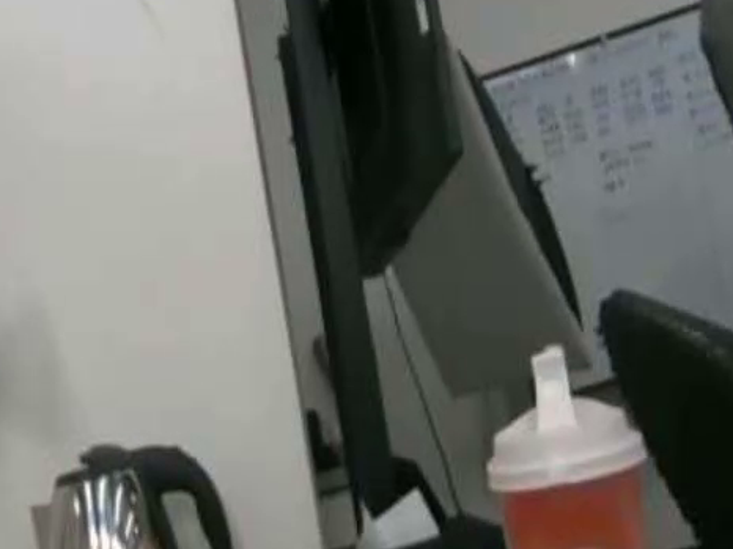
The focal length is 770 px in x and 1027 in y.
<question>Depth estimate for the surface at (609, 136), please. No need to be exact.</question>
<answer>approximately 3.0 meters</answer>
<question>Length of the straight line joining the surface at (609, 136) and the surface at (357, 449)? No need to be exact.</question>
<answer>approximately 2.2 meters</answer>
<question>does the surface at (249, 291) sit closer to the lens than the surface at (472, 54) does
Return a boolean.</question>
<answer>true</answer>
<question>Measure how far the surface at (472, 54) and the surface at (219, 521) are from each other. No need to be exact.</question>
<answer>approximately 2.5 meters</answer>
